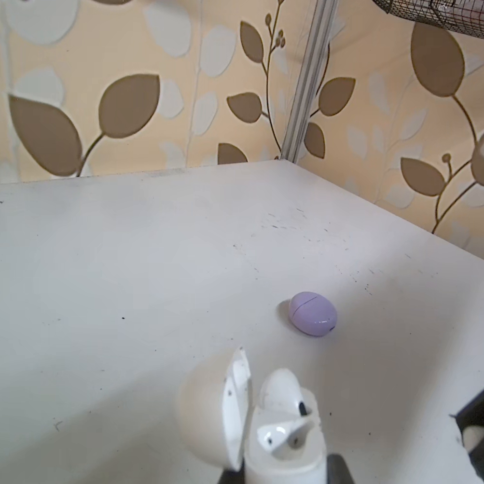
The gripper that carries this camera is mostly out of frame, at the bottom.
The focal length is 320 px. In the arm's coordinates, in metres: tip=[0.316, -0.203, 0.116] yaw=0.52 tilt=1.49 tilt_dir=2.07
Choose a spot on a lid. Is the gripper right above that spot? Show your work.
Lid: pixel (212, 407)
Spot straight below the gripper: (284, 475)
Error right in the picture ≈ -0.024 m
Error up in the picture ≈ 0.004 m
Picture right, in the arm's axes = (cos(yaw), sin(yaw)) = (cos(0.52), sin(0.52)) = (0.868, 0.497)
Picture up, in the arm's axes = (-sin(yaw), cos(yaw)) = (-0.497, 0.868)
Move = error right * picture right + error up * picture up = -0.024 * (0.868, 0.497) + 0.004 * (-0.497, 0.868) = (-0.023, -0.008) m
New position = tip + move = (0.316, -0.203) + (-0.023, -0.008) = (0.293, -0.211) m
Distance to move = sqrt((-0.023)^2 + (-0.008)^2) = 0.024 m
Lined up (within 0.02 m)? 0.024 >= 0.02, so no
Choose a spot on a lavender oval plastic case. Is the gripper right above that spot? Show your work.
Lavender oval plastic case: pixel (311, 312)
Spot straight below the gripper: (284, 475)
Error right in the picture ≈ 0.046 m
Error up in the picture ≈ 0.199 m
Picture right, in the arm's axes = (cos(yaw), sin(yaw)) = (cos(0.52), sin(0.52)) = (0.868, 0.497)
Picture up, in the arm's axes = (-sin(yaw), cos(yaw)) = (-0.497, 0.868)
Move = error right * picture right + error up * picture up = 0.046 * (0.868, 0.497) + 0.199 * (-0.497, 0.868) = (-0.059, 0.196) m
New position = tip + move = (0.316, -0.203) + (-0.059, 0.196) = (0.257, -0.007) m
Distance to move = sqrt((-0.059)^2 + 0.196^2) = 0.205 m
Lined up (within 0.02 m)? 0.205 >= 0.02, so no
